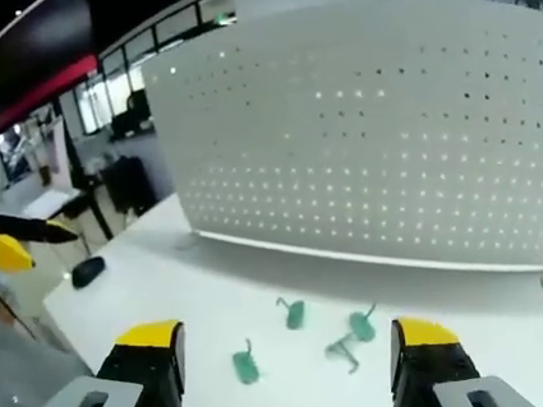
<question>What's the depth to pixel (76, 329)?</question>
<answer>Around 357 mm</answer>
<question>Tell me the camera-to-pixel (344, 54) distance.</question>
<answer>Around 269 mm</answer>
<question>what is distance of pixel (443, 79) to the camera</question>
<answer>Around 231 mm</answer>
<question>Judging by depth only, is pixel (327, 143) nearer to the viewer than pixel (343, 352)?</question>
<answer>No</answer>
